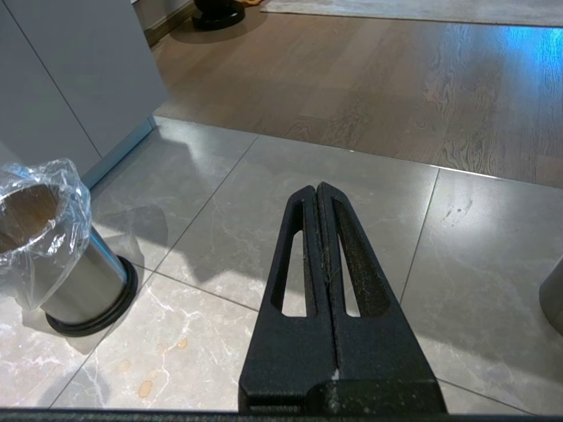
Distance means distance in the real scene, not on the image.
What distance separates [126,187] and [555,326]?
45.89 inches

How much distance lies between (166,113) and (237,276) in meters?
0.819

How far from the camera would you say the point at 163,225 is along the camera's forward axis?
3.489 ft

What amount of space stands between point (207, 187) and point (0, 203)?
0.510 m

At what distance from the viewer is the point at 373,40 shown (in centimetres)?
161.0

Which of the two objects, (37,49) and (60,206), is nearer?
(60,206)

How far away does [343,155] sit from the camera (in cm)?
115.4

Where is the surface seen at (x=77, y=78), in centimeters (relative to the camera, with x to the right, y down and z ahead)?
(-55.1, -35.8, 102.1)

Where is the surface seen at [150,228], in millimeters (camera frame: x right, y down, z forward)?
(-367, 49, 1064)

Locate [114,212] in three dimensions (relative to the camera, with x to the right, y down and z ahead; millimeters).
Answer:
(-496, 5, 1127)

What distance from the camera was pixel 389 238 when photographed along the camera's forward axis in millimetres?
927

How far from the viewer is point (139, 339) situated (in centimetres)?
84.6

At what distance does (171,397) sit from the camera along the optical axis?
2.463 feet

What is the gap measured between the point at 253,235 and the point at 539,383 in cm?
68.0

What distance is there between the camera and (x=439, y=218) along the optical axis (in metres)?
0.945

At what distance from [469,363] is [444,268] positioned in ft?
0.703

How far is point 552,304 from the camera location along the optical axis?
0.728m

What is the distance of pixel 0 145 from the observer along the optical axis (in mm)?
898

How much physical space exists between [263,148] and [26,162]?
650mm

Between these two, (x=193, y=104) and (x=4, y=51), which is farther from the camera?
(x=193, y=104)

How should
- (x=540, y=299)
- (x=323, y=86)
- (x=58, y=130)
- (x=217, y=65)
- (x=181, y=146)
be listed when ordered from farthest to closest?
1. (x=217, y=65)
2. (x=323, y=86)
3. (x=181, y=146)
4. (x=58, y=130)
5. (x=540, y=299)

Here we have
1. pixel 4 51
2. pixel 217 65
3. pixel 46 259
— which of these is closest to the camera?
pixel 46 259

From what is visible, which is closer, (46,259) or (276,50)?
(46,259)
